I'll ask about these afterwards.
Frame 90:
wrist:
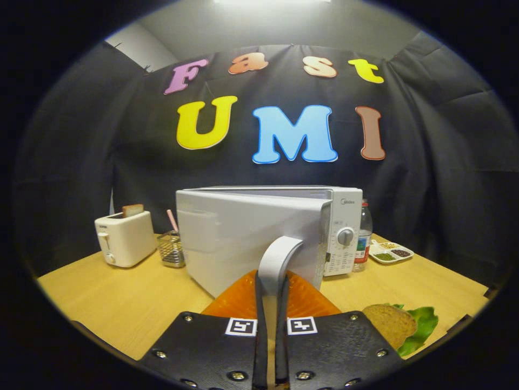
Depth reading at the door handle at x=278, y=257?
0.120 metres.
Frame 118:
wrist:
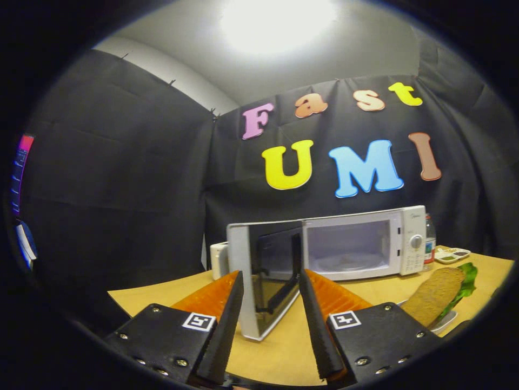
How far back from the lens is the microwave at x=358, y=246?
0.461 metres.
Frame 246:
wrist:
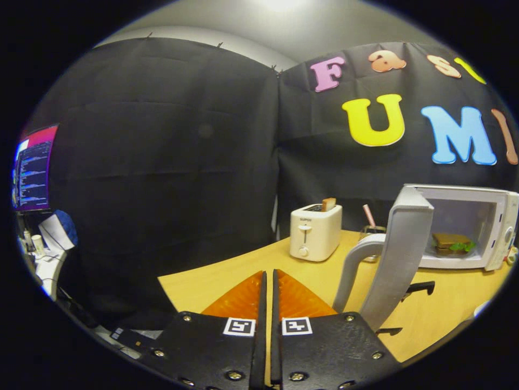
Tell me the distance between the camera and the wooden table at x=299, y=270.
0.416 metres.
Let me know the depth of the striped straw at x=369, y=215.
0.498 metres.
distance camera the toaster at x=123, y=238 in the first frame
0.369 metres.
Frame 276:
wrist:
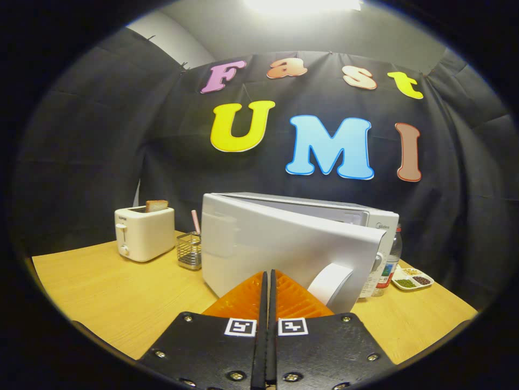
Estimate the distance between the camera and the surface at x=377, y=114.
0.580 metres.
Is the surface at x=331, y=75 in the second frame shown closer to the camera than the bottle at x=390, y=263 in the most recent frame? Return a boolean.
False
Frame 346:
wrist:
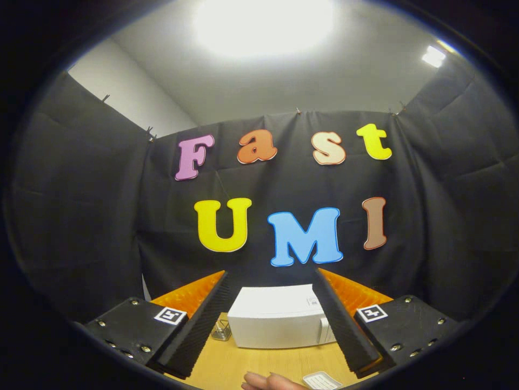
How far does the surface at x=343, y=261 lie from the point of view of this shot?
0.711 metres.
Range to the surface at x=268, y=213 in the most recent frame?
0.840 metres.
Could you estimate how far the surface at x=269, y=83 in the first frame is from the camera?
0.709 metres.
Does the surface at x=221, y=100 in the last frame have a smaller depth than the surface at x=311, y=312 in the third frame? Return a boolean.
False
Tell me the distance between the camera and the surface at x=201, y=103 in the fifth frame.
2.161 metres.
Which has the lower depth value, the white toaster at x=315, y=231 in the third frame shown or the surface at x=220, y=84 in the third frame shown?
The white toaster at x=315, y=231 in the third frame shown.
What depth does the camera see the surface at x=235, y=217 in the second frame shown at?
1.048 metres.
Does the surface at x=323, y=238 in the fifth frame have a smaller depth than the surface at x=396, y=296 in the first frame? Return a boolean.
False
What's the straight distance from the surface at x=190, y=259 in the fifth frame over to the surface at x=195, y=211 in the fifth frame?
0.299 metres.
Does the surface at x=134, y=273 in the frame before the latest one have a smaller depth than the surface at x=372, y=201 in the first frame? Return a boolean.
True
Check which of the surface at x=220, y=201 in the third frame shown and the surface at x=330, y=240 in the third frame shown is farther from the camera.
The surface at x=220, y=201 in the third frame shown.
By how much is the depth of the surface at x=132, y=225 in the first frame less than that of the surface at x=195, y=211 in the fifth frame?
0.490 metres.
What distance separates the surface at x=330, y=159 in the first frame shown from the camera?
0.671 metres.
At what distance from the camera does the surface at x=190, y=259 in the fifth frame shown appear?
0.839 metres.
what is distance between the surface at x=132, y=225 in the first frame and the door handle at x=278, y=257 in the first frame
0.491 metres.
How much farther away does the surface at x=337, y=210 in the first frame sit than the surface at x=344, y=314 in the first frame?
0.277 metres.
